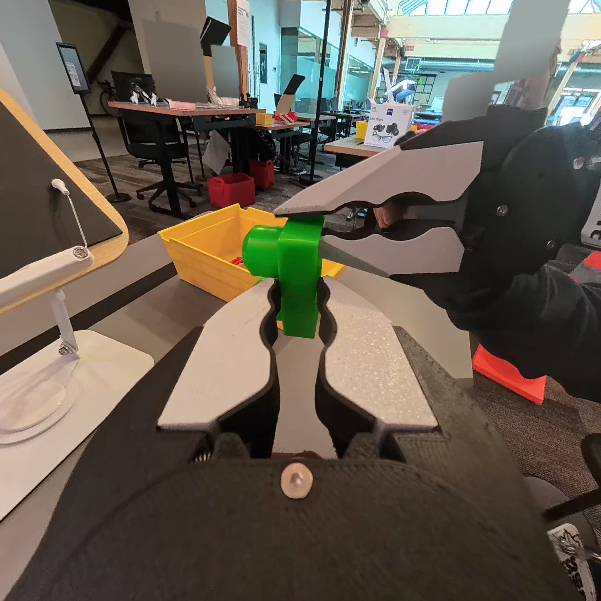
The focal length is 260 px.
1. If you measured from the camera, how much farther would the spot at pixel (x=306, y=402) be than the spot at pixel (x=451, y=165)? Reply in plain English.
21.4 cm, approximately.
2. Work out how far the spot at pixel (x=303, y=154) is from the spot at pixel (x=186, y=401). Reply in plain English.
Close to 538.5 cm.
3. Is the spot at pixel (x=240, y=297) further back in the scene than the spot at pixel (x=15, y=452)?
Nope
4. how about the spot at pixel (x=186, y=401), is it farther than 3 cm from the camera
Yep
